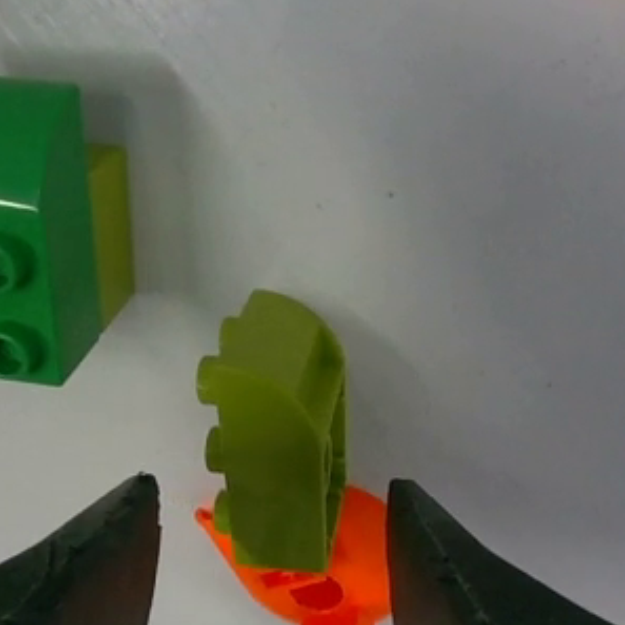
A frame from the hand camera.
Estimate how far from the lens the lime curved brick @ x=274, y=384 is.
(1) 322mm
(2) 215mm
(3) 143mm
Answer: (3)
